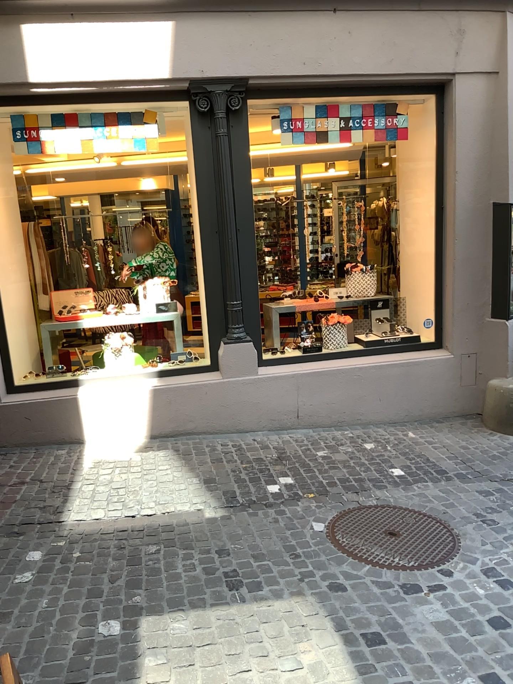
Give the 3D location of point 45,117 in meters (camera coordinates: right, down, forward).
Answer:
(-1.58, -1.66, 4.26)

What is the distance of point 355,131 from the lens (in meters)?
4.71

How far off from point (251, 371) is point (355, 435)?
1.01m

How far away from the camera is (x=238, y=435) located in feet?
15.6

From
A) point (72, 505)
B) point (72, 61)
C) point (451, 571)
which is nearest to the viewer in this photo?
point (451, 571)

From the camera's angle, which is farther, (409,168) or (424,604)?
(409,168)

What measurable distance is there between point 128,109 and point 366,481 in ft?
10.6

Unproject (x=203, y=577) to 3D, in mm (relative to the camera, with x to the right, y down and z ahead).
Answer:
(-265, 1155, 2783)

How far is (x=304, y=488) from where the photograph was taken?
12.5 feet

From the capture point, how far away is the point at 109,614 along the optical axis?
249 cm

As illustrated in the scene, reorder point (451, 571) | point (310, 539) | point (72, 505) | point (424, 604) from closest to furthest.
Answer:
point (424, 604)
point (451, 571)
point (310, 539)
point (72, 505)

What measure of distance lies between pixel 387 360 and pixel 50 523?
9.72 ft

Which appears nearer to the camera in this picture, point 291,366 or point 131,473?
point 131,473

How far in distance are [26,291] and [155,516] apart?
2.47 meters

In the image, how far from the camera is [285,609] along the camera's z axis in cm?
251

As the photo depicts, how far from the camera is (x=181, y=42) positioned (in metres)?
4.14

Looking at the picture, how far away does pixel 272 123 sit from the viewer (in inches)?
184

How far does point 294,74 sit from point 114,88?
1327mm

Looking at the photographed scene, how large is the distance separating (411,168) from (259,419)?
2.51 m

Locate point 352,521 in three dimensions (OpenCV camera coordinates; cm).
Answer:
(55, 106, 333)

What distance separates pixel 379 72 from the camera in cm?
440

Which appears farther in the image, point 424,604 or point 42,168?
point 42,168

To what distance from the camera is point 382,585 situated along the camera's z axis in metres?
2.70
